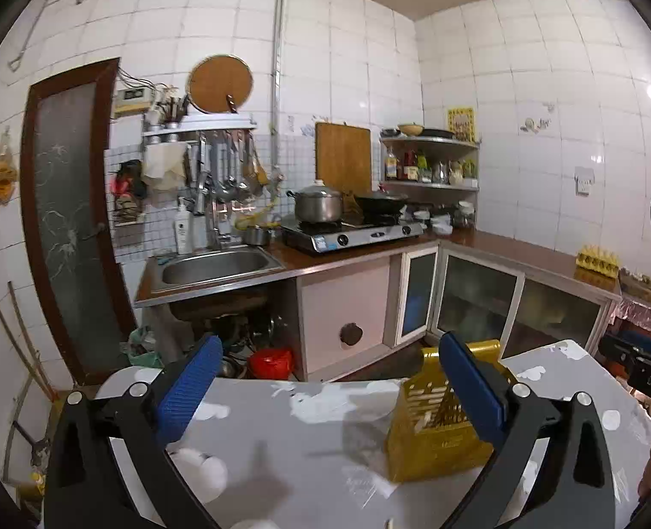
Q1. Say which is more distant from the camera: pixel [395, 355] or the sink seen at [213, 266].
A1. Pixel [395, 355]

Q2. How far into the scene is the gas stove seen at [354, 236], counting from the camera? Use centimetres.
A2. 118.7cm

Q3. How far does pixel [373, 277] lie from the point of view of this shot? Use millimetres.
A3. 1303mm

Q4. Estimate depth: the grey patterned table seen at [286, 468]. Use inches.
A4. 10.4in

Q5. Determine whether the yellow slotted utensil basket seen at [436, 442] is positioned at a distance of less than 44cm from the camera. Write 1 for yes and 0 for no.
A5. 1

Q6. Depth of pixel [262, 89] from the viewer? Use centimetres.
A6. 122.6cm

